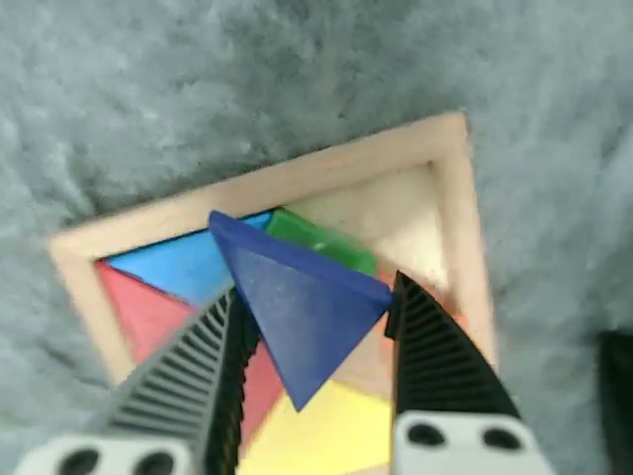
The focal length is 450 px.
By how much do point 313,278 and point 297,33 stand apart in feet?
0.22

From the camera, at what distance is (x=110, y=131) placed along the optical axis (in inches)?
4.96

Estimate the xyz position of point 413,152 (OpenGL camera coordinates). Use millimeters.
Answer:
(28, 25, -127)

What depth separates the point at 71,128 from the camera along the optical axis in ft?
0.41

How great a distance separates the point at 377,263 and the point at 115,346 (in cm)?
8.4

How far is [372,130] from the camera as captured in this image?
0.436 feet

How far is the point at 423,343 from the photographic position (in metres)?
0.10

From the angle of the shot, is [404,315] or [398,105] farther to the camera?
[398,105]

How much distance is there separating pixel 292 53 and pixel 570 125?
0.284 ft

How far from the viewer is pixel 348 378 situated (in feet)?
0.48

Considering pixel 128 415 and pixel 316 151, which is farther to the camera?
pixel 316 151

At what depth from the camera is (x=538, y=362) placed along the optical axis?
162 millimetres

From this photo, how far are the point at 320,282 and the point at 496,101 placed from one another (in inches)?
3.01

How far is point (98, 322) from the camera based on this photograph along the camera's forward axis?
5.27 inches

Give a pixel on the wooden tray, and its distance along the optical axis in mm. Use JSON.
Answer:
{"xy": [296, 176], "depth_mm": 126}

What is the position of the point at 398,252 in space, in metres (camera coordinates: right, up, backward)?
(0.027, -0.004, -0.144)

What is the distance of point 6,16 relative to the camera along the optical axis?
0.12 meters

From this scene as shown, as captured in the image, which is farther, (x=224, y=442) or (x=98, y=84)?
(x=98, y=84)
